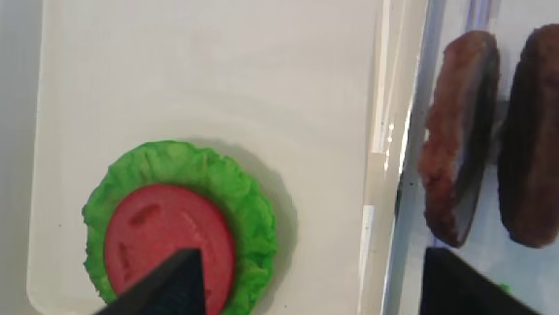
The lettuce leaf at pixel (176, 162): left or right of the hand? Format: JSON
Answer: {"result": "left"}
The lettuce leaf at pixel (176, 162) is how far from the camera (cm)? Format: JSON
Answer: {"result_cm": 27.0}
